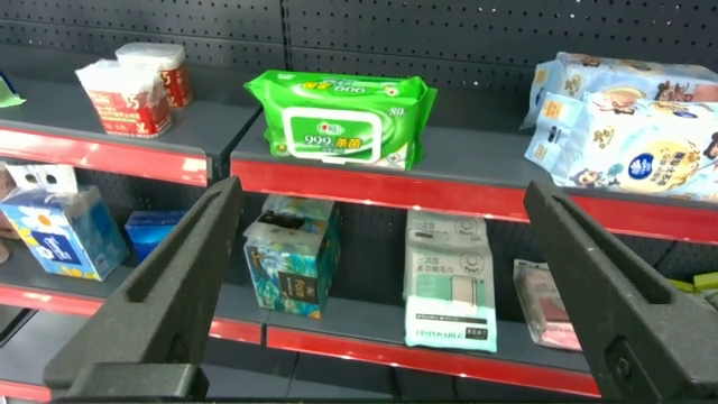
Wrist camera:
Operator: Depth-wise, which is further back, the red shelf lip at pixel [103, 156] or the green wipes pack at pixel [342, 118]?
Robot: the red shelf lip
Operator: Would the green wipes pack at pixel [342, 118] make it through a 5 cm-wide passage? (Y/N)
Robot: N
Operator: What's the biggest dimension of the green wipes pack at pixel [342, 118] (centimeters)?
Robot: roughly 18.8 cm
